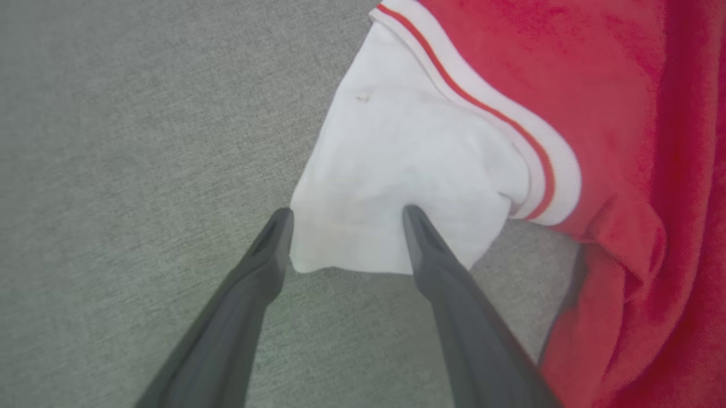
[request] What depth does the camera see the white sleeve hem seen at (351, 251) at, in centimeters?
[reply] 12.1 cm
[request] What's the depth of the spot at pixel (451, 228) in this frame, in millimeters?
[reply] 115 mm
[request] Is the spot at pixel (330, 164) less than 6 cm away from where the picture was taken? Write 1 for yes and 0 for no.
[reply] 0
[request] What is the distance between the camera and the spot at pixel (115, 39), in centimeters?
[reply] 14.5 cm
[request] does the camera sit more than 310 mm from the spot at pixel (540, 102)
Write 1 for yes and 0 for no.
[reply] 0
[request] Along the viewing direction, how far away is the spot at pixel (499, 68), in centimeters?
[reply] 13.4 cm
